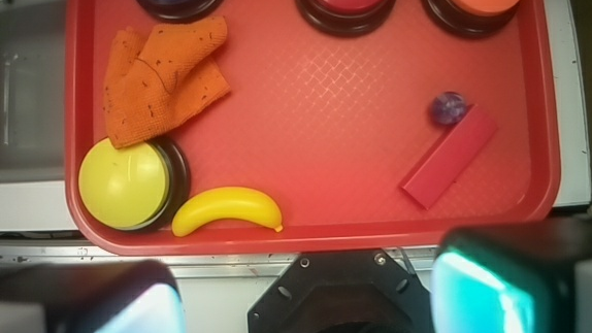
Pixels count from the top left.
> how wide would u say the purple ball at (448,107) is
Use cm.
approximately 2.9 centimetres
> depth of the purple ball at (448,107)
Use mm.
approximately 259 millimetres
